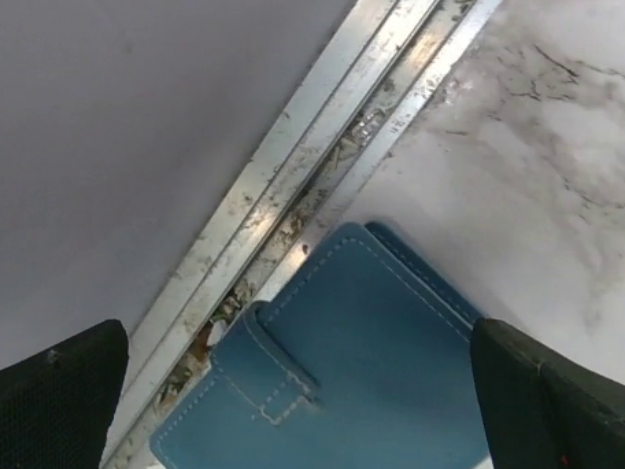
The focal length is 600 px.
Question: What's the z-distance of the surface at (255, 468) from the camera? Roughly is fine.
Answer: Approx. 0.18 m

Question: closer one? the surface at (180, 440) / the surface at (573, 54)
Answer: The surface at (573, 54)

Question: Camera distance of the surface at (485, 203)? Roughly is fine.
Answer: Approx. 0.17 m

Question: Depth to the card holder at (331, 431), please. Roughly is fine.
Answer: Approx. 0.17 m

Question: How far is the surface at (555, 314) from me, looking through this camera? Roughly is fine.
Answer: Approx. 0.16 m

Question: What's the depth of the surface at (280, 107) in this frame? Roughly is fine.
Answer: Approx. 0.18 m

